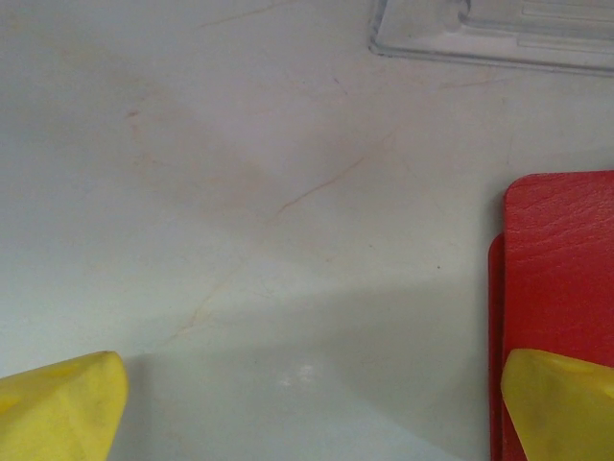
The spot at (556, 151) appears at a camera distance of 0.092 m.
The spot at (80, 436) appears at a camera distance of 0.077 m.
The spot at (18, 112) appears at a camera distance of 0.096 m.
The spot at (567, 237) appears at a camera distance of 0.094 m.
